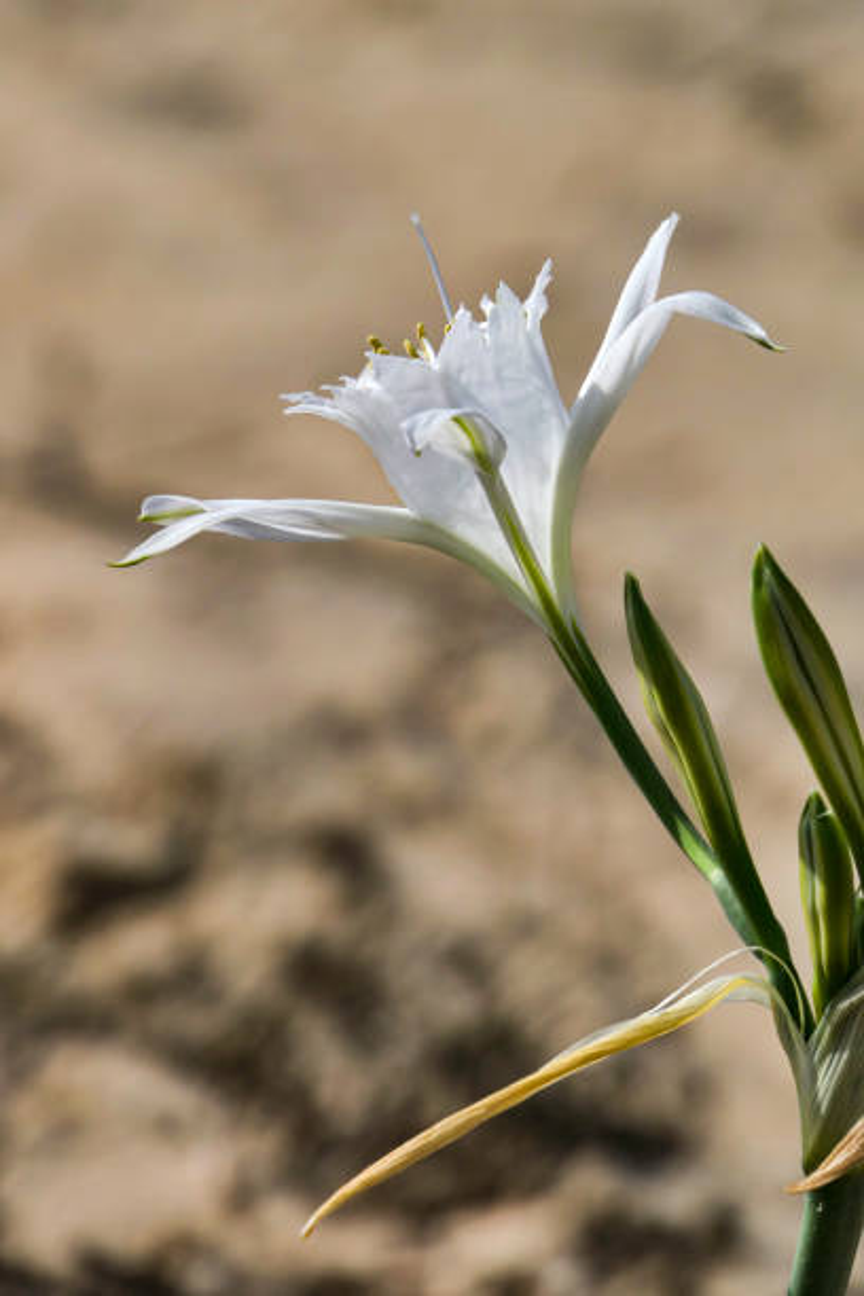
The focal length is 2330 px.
### Give the true size of the curved petal at 308,526 along its longest axis. (in millimetres) Digits only.
58

### Give the true size of the flower bud at 826,901 along its longest axis. (in millimetres) Digits only.
31

### how wide the flower bud at 826,901 is in millimetres? Digits only.
7

### Please report the distance between the lens and the curved petal at 308,526. (in millimetres) Digits only.
347

